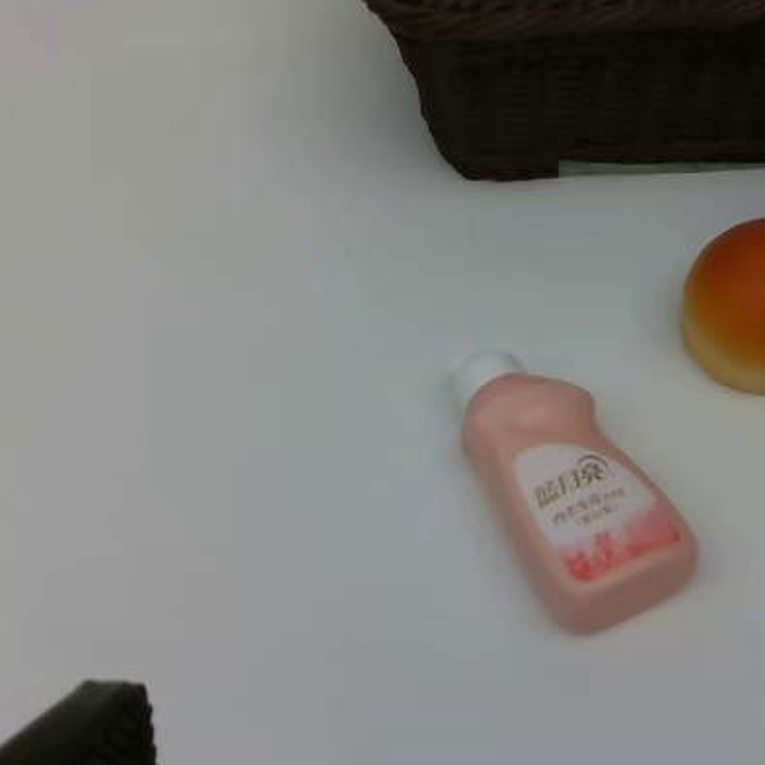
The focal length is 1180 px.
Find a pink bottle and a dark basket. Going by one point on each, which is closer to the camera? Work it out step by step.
Pink bottle: pixel (606, 547), depth ≈ 39.9 cm
Dark basket: pixel (549, 57), depth ≈ 48.7 cm
Compare the depths: 39.9 < 48.7
Closer: pink bottle
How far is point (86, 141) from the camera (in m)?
0.558
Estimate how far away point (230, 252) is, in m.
0.520
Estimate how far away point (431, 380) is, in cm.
48.1
